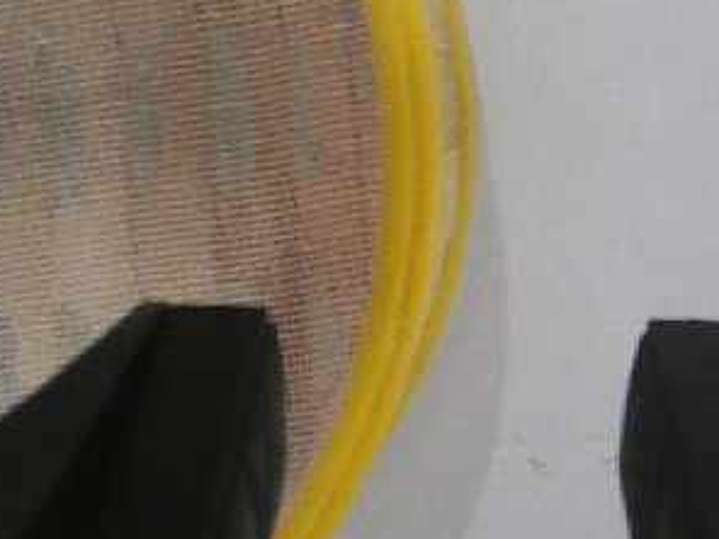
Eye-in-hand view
The point at (358, 416) appears at a camera distance of 189 mm.
In the real scene, the point at (350, 10) and the point at (358, 416) are separated by 73 mm, point to point.
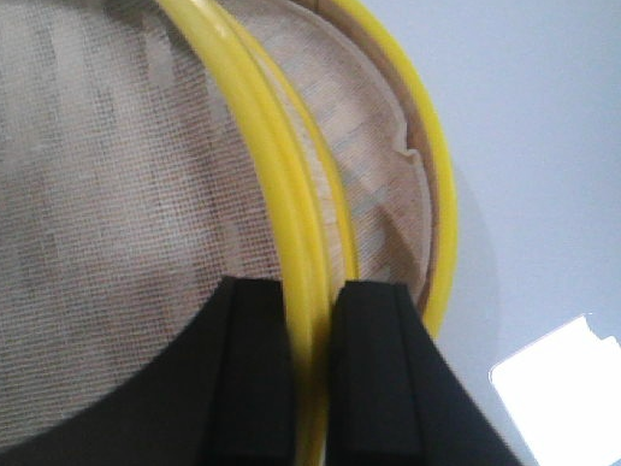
The point at (24, 310) appears at a camera distance of 165 mm.
In the real scene, the point at (238, 108) and the point at (63, 230) are separated by 83 mm, point to point.
